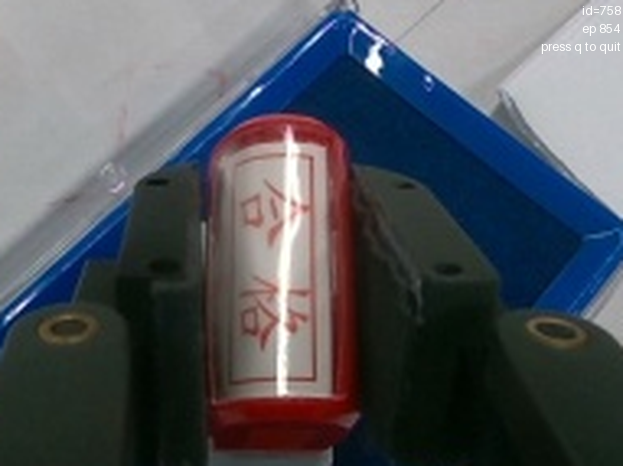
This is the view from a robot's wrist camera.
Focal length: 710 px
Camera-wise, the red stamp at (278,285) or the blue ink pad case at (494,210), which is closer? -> Going with the red stamp.
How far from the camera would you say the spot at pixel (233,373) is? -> About 10 centimeters.
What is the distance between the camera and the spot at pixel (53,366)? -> I'd estimate 7 centimeters.
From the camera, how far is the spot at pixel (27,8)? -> It's roughly 17 centimeters from the lens.
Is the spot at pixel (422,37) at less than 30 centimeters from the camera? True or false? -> True
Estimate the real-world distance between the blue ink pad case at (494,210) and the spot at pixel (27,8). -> approx 12 centimeters
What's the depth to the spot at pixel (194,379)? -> It's roughly 9 centimeters from the lens.
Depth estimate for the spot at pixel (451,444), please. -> It's about 9 centimeters away.
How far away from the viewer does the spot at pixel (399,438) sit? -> The camera is 9 centimeters from the spot at pixel (399,438).
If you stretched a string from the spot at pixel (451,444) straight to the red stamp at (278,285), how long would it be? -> Estimated: 3 centimeters.
